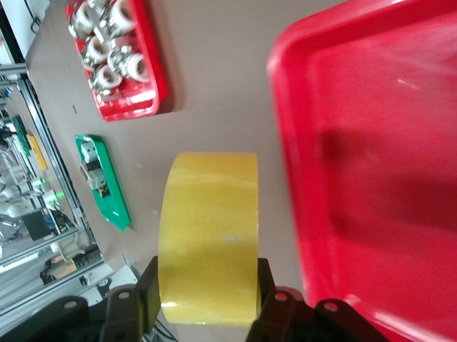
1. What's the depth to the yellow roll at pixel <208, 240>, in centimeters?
12.7
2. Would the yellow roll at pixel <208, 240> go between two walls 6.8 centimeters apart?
yes
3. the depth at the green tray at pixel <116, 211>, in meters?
0.988
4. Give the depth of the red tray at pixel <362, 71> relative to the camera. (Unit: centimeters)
22.0
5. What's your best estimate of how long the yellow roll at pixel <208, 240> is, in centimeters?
8.8
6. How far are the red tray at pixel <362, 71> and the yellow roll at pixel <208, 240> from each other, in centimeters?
18.6
